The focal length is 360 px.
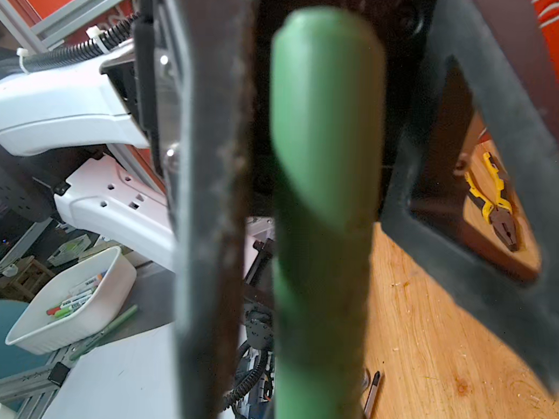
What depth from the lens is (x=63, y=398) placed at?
0.635 metres

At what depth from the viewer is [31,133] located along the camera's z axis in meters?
0.302

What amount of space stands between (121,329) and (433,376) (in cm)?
54.9

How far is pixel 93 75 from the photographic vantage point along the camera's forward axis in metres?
0.231

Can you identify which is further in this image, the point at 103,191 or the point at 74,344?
the point at 74,344

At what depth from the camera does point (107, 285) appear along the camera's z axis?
699mm

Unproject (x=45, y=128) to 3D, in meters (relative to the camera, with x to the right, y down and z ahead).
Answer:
(-0.175, -0.058, 0.290)

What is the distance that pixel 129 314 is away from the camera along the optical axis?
0.703m

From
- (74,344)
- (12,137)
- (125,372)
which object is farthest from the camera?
(74,344)

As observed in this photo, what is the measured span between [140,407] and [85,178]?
0.333 metres

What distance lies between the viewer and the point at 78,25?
1.783ft

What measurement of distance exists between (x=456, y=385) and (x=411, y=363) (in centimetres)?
4.9

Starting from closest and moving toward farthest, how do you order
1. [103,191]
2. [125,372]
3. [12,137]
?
[12,137]
[103,191]
[125,372]

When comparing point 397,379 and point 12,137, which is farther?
point 397,379

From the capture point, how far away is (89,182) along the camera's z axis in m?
0.359

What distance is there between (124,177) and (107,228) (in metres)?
0.048

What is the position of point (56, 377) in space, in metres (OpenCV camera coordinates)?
(-0.372, 0.264, 0.665)

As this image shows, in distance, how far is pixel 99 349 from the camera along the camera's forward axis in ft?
2.244

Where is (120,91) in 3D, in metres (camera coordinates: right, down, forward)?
(-0.095, -0.067, 0.228)

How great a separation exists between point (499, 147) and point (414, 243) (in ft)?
0.124

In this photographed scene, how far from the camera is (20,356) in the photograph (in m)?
0.837

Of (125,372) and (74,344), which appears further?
(74,344)

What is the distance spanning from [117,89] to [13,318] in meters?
1.116
